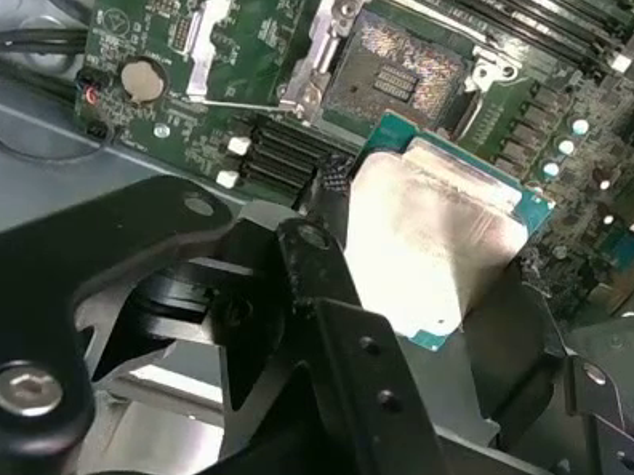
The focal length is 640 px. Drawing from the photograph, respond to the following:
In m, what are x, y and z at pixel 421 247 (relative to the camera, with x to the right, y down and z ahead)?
(0.025, 0.002, 0.147)

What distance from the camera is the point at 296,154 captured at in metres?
0.338

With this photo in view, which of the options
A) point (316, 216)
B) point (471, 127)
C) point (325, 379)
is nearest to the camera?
point (325, 379)

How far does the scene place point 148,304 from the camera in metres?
0.103

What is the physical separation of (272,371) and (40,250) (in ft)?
0.121

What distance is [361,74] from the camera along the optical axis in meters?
0.311

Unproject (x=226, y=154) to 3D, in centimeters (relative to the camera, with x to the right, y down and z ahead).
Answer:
(-4.7, -4.3, 34.4)

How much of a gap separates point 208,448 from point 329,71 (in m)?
0.251

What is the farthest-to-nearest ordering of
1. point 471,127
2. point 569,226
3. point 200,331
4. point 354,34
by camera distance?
point 569,226, point 471,127, point 354,34, point 200,331

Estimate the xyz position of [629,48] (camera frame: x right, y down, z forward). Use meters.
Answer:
(0.140, -0.085, 0.277)

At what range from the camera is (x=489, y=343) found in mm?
141

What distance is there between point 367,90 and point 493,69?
6.1 centimetres

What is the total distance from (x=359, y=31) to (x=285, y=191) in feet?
0.310

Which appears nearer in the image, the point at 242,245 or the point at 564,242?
the point at 242,245

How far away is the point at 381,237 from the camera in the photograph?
5.76 inches

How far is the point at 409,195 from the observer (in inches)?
5.52

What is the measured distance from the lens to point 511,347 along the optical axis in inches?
5.17

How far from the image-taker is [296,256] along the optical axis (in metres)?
0.106

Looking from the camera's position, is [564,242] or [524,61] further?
[564,242]

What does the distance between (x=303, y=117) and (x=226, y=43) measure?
5.0 cm

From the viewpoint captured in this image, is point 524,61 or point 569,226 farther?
point 569,226

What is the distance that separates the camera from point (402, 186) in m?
0.139

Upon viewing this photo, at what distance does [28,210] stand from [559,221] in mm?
265
